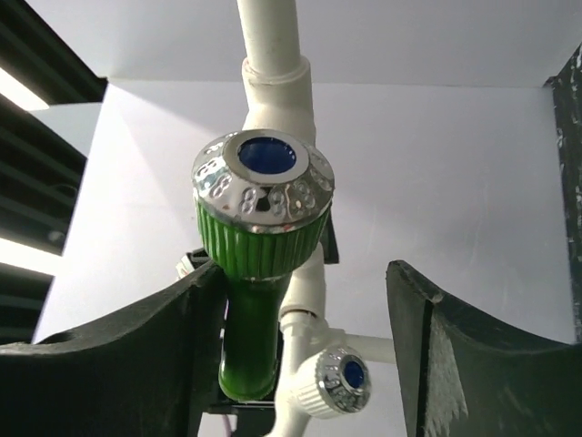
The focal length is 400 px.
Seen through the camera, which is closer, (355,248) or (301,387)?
(301,387)

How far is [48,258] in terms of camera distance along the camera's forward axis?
2277mm

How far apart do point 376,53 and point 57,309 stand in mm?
780

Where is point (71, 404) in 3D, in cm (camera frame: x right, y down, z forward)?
(-3.2, 2.7, 6.0)

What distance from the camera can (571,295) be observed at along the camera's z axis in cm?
57.9

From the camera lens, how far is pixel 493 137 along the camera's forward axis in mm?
742

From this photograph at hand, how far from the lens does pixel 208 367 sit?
0.408ft

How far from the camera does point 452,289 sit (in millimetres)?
672

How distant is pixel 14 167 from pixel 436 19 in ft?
7.437

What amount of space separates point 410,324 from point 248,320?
2.05 inches

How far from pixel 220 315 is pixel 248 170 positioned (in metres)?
0.057

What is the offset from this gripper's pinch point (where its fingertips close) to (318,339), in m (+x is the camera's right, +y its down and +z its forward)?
(0.014, 0.069, 0.138)

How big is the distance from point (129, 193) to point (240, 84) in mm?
331

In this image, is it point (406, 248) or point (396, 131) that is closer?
point (406, 248)

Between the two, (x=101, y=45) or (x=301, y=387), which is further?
(x=101, y=45)

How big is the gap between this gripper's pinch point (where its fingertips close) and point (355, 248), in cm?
58.5

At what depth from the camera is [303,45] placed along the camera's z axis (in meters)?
0.745

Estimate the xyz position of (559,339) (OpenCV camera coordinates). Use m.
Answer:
(0.448, 0.201, 0.612)

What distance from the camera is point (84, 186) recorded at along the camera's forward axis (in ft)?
2.853

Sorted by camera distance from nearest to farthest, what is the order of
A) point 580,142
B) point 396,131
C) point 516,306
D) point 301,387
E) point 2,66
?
point 301,387 → point 580,142 → point 516,306 → point 396,131 → point 2,66

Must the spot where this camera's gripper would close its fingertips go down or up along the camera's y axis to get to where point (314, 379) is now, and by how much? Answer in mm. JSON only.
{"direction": "down", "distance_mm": 71}

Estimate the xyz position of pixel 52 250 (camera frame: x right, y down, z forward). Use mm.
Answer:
(-1377, 188, 2408)

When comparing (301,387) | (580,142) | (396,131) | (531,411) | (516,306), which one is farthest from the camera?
(396,131)

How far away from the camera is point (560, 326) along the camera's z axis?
0.619 m

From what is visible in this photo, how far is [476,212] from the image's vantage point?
0.704m

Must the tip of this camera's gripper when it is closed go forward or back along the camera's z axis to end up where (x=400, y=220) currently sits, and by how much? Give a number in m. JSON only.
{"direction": "forward", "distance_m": 0.574}

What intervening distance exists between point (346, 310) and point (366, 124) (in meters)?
0.374
